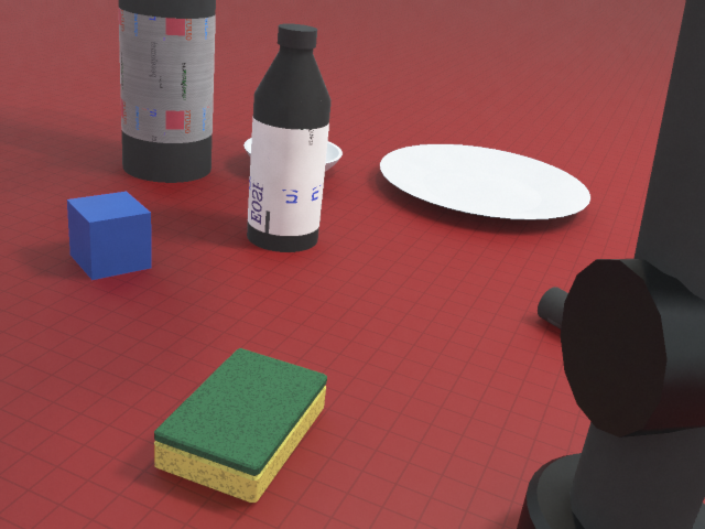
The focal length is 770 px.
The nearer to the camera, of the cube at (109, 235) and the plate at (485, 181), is the cube.
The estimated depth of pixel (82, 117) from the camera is 36 inches.
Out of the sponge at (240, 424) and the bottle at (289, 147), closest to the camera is the sponge.
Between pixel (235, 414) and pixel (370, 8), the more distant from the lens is pixel (370, 8).
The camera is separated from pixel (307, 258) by 25 inches.
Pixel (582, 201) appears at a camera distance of 31 inches.
